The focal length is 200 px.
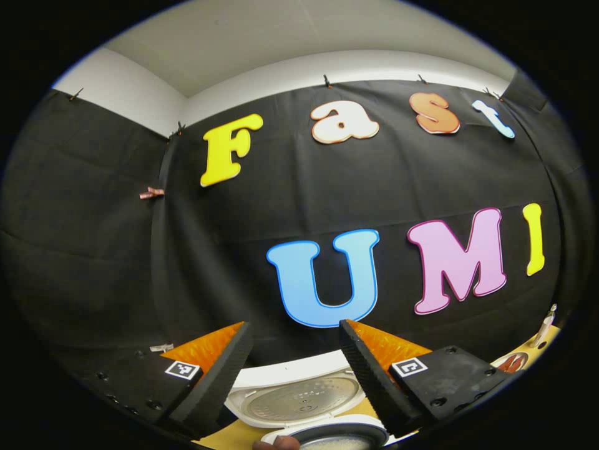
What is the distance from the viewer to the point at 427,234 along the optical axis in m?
0.47

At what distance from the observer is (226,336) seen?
11.0cm

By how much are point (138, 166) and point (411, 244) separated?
109.7cm

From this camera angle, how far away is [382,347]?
90mm

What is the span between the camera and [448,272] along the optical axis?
0.42 meters

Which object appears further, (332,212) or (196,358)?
(332,212)

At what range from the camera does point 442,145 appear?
0.49 metres

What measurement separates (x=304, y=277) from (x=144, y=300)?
610mm

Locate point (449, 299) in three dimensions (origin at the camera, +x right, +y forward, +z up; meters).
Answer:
(0.425, 0.404, -0.231)

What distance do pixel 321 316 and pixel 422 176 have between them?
21.92 inches

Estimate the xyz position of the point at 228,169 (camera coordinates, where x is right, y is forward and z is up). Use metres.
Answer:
(-0.269, 0.696, 0.242)

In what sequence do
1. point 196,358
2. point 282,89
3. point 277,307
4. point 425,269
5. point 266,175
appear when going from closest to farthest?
point 196,358, point 425,269, point 277,307, point 266,175, point 282,89

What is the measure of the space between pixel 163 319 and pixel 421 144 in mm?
1170

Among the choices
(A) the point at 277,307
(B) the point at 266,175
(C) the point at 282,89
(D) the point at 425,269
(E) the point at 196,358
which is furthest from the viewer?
(C) the point at 282,89

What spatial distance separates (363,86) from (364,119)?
10.50 inches

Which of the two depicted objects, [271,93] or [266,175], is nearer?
[266,175]

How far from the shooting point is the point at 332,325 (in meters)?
0.49

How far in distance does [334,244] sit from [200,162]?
2.193 ft

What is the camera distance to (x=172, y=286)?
0.61m

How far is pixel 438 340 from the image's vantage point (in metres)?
0.38

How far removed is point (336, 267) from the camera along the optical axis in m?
0.54

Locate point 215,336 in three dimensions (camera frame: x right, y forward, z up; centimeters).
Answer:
(-5.5, 10.6, -8.5)

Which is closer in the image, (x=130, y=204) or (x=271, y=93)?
(x=130, y=204)
